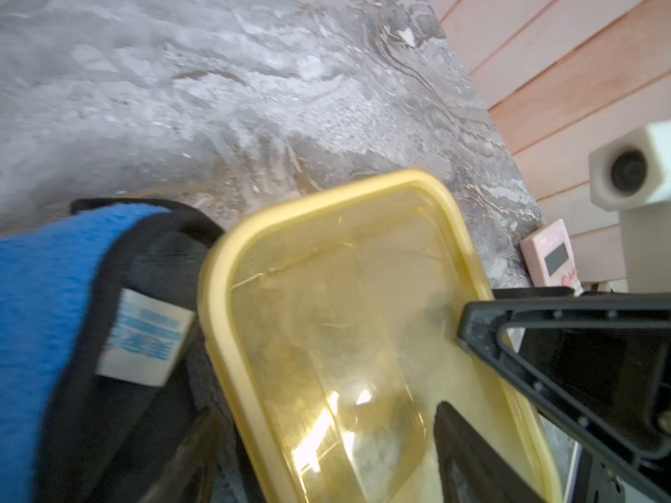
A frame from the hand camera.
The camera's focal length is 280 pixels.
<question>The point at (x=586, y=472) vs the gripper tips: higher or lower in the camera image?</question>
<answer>In the camera image, the point at (x=586, y=472) appears lower than the gripper tips.</answer>
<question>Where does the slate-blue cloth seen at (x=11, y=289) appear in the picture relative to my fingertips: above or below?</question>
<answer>The slate-blue cloth seen at (x=11, y=289) appears above the fingertips in the picture.</answer>
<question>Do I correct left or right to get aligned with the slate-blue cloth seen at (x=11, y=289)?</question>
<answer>My answer: left.</answer>
